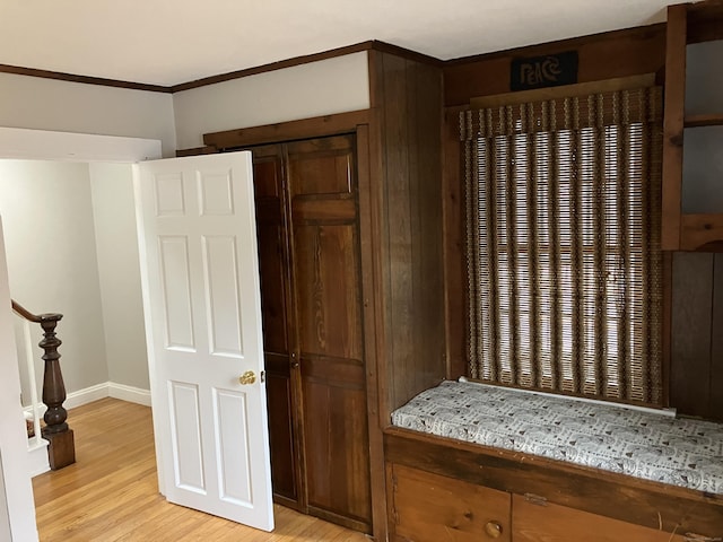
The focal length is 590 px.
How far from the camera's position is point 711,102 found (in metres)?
2.44

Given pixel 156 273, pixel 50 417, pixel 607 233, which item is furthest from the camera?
pixel 50 417

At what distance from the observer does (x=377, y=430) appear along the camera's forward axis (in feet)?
9.05

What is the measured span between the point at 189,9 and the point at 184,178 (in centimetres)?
111

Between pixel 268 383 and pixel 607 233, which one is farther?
pixel 268 383

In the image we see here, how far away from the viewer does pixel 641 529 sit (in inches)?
84.9

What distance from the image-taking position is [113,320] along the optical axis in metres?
5.11

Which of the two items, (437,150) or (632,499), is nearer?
(632,499)

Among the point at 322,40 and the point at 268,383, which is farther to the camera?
the point at 268,383

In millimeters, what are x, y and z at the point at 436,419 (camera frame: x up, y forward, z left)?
(-664, 2648, -336)

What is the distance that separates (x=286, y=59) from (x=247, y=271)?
3.30 feet

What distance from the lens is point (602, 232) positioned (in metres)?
2.68

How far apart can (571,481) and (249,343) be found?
1.54m

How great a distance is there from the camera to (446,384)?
3.12 m

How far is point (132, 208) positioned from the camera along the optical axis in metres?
4.79

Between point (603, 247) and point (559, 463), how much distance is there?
992 millimetres

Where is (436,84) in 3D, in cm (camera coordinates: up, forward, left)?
(94, 299, -38)

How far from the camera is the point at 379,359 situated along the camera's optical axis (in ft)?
8.95

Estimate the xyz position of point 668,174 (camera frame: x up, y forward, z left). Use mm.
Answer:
(359, 2205, -1141)

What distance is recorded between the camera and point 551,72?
2721mm

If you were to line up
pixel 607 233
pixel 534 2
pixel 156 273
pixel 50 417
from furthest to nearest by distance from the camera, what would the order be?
pixel 50 417, pixel 156 273, pixel 607 233, pixel 534 2

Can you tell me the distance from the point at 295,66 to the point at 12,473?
2164mm

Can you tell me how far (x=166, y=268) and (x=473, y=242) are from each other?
1.60m
